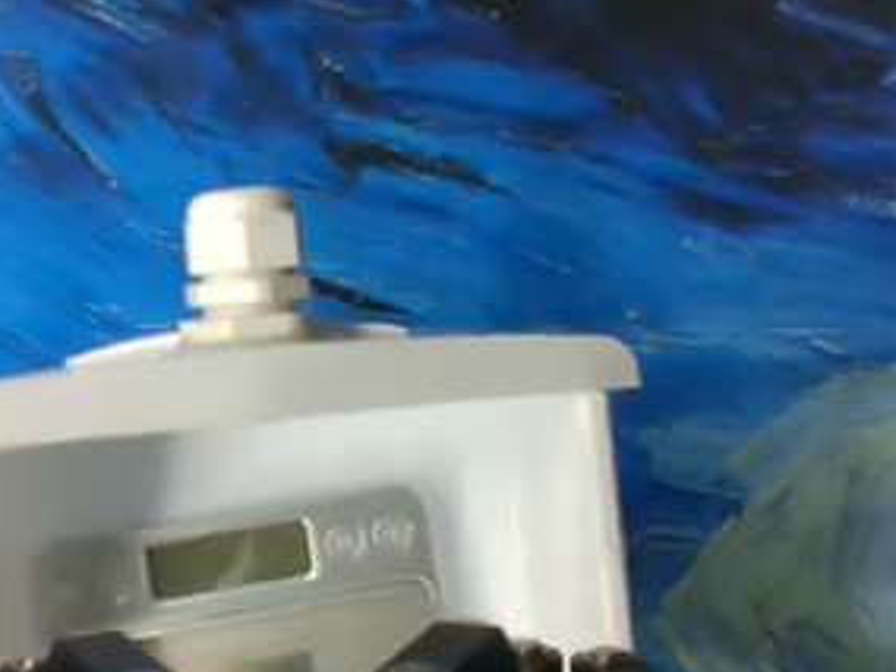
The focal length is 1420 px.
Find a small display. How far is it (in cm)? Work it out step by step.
Pixel: (263, 553)
Edges: (151, 574), (306, 546)
Size in the image = √((306 - 151)² + (574 - 546)²) = 158 px
Real size ≈ 4.1 cm
Depth = focal length · real size / size in the image = 1420 · 4.1 / 158 = 36.8 cm
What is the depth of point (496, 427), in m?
0.376
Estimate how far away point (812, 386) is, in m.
0.488
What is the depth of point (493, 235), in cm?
48.7
